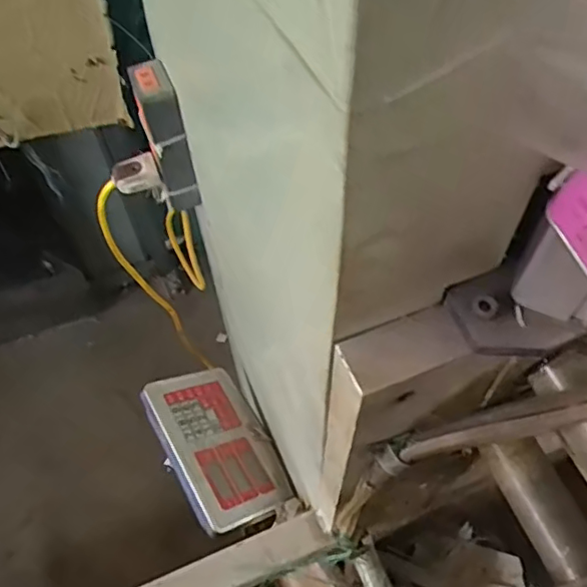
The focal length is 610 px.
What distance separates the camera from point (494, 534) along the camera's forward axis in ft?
2.90

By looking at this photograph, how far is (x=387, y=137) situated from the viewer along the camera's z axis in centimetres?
19.3

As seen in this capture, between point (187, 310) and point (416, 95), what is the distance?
154.0 centimetres

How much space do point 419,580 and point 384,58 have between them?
0.84 meters

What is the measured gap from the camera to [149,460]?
1317 mm

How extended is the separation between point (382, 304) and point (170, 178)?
38.3 centimetres

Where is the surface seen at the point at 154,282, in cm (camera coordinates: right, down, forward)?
(-37.0, -2.8, 162.2)

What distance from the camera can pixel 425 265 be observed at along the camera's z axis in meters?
0.28

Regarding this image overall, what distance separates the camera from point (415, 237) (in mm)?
258

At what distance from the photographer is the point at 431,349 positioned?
0.30 meters

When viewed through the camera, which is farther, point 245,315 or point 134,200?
point 134,200

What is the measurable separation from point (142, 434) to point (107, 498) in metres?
0.15

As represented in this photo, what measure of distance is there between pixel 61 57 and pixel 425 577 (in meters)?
1.06

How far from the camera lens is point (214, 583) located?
60.9 cm

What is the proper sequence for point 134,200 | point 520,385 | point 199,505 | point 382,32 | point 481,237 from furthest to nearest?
point 134,200
point 199,505
point 520,385
point 481,237
point 382,32

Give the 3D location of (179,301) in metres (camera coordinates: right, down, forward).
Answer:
(-0.309, 0.020, 1.655)

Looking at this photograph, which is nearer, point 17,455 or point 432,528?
point 432,528

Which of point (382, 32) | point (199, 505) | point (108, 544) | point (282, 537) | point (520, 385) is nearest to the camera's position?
point (382, 32)

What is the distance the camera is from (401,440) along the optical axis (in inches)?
15.25

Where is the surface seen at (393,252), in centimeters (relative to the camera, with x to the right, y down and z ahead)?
(4.3, -1.7, 26.0)

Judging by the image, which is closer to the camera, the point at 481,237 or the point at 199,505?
the point at 481,237

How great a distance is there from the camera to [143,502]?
127.9 centimetres

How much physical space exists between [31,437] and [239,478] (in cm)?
93.5
